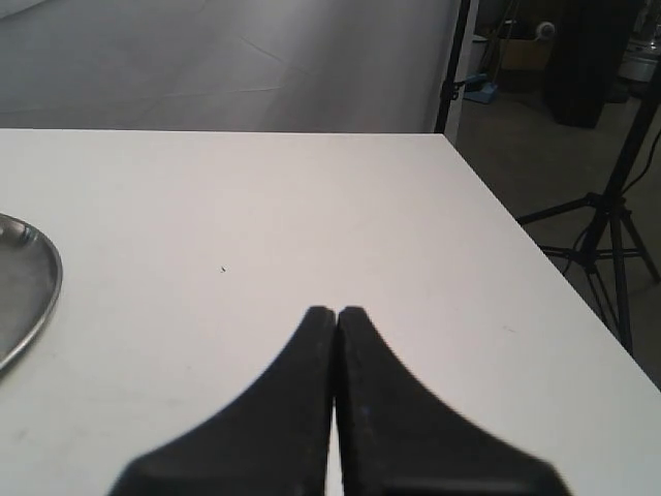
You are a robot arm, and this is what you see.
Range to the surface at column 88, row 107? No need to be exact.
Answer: approximately 104 centimeters
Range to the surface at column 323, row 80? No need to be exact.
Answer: approximately 110 centimeters
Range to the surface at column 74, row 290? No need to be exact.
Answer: approximately 39 centimeters
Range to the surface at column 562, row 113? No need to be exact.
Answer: approximately 290 centimeters
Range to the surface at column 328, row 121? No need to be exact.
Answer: approximately 114 centimeters
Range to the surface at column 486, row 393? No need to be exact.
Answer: approximately 34 centimeters
